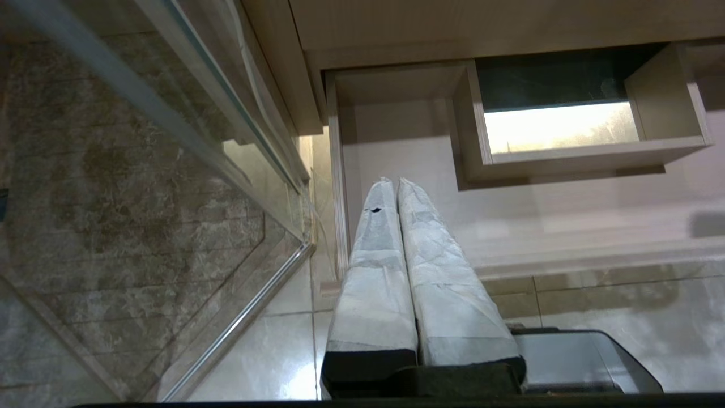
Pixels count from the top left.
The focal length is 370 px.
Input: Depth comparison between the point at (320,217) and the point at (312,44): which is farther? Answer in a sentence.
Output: Measured from the camera, the farther of the point at (320,217) and the point at (312,44) is the point at (320,217).
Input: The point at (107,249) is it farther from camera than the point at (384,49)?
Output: Yes.
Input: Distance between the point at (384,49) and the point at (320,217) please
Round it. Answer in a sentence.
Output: A straight line from the point at (384,49) to the point at (320,217) would be 0.53 metres long.
